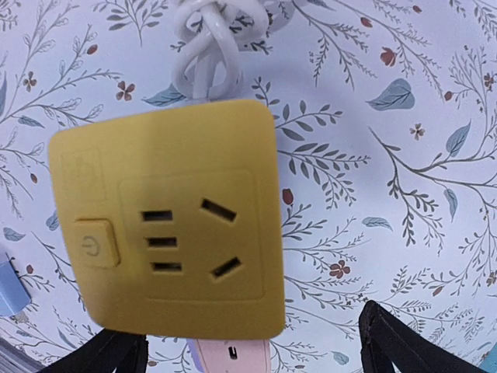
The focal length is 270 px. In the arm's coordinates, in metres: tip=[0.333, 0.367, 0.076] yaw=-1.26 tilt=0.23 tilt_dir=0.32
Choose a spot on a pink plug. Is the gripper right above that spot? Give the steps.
Pink plug: pixel (221, 357)
Where the gripper would land: (252, 322)
Offset right in the picture ≈ -0.012 m
Offset up in the picture ≈ -0.010 m
Picture right, in the arm's axes = (cos(yaw), sin(yaw)) = (cos(-1.26), sin(-1.26)) = (0.306, -0.952)
Picture up, in the arm's axes = (-sin(yaw), cos(yaw)) = (0.952, 0.306)
Move = offset right · picture right + offset up · picture up = -0.012 · (0.306, -0.952) + (-0.010) · (0.952, 0.306) = (-0.013, 0.008) m
Target = tip + move = (0.333, 0.367) + (-0.013, 0.008) = (0.320, 0.375) m
Distance to move = √((-0.013)² + 0.008²) = 0.015 m
Lined up (within 0.02 m)? 0.015 < 0.02, so yes
